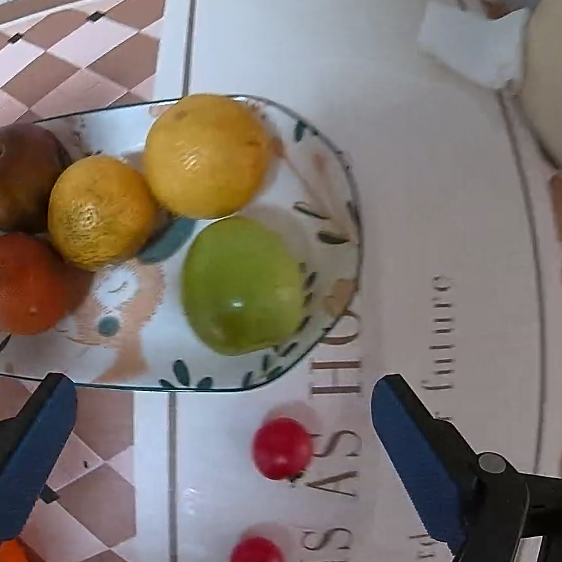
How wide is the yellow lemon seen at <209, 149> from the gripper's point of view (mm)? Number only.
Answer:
57
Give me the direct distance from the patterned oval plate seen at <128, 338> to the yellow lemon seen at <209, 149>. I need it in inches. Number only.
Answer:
4.3
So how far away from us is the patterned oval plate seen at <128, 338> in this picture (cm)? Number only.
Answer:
21.3
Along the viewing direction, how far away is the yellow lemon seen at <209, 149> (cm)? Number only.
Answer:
17.0
